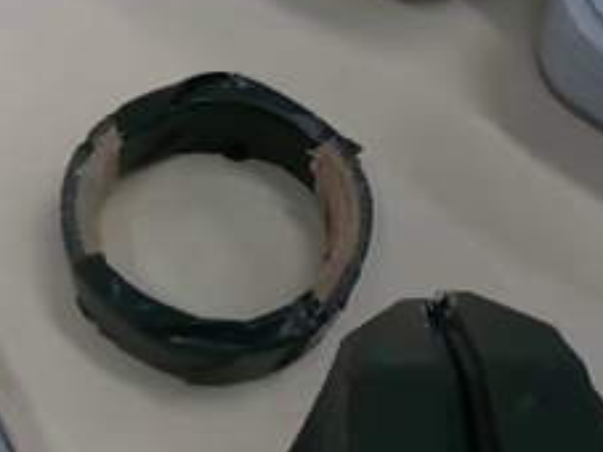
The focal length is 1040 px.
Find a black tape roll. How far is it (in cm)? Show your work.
Position in the image: (229, 115)
Opposite edges: (73, 158), (348, 296)
Span in pixels = sqrt((348 - 73)^2 + (296 - 158)^2) = 308 px
Real span: about 4.1 cm
Distance = focal length * real span / span in pixels = 1040 * 4.1 / 308 = 13.8 cm
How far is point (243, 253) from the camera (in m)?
0.148
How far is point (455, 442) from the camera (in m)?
0.070
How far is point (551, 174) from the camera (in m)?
0.158
